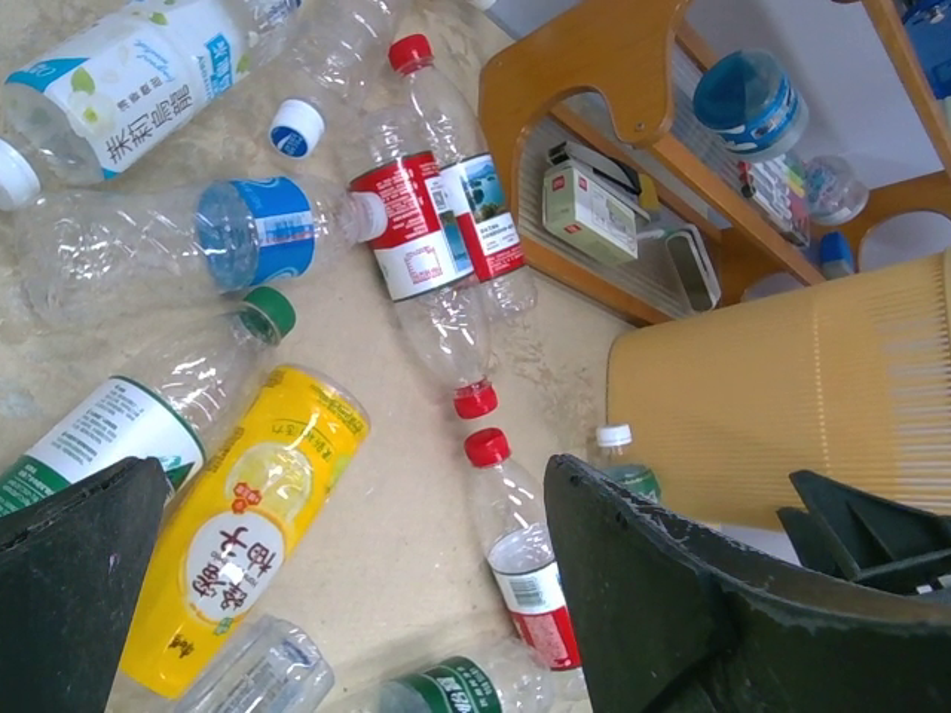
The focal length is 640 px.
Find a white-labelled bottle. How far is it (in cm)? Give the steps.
Position in the image: (507, 508)
Edges: (489, 428), (544, 659)
Size in the image = √((544 - 489)² + (659 - 428)²) = 237 px
Real size ≈ 18.7 cm
Distance from the camera = focal length × real size / size in the image = 640 × 18.7 / 237 = 50.5 cm
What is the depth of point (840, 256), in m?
0.709
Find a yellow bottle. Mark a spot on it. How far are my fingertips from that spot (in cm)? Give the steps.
Where the fingertips would meet: at (351, 467), depth ≈ 14.8 cm
Yellow bottle: at (245, 511), depth ≈ 31.8 cm
Ahead = object depth - fingertip depth = 31.8 - 14.8 = 17.0 cm
Right of the fingertips ≈ -6.1 cm
Down from the fingertips ≈ 5.0 cm
Total distance = √(ahead² + right² + down²) = √(17.0² + (-6.1)² + 5.0²) = 18.7 cm
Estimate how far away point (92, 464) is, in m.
0.275
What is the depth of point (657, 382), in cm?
62.9
